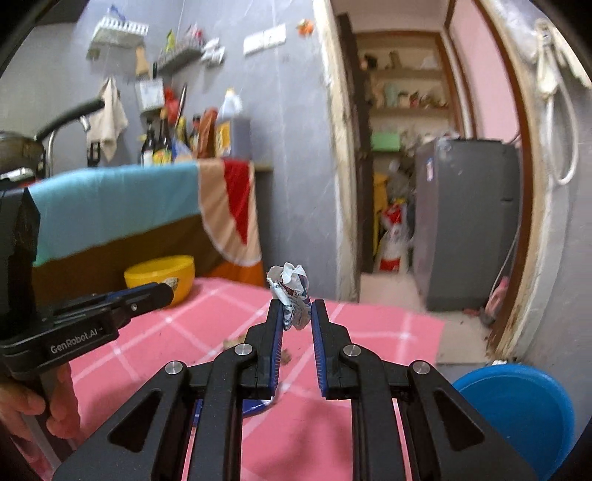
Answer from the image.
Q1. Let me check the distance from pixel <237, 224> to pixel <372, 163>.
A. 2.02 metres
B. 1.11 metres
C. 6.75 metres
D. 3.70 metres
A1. B

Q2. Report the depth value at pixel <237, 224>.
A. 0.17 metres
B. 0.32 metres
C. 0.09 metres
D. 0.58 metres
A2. D

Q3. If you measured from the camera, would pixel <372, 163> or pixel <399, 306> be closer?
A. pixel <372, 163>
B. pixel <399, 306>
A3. B

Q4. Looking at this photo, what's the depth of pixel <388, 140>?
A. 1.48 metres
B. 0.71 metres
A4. A

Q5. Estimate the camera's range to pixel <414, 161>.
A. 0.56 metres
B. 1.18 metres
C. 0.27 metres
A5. B

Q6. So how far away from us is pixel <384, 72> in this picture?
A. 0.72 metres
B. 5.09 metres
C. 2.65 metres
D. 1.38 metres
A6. D

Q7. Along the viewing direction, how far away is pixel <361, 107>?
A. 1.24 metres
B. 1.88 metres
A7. A

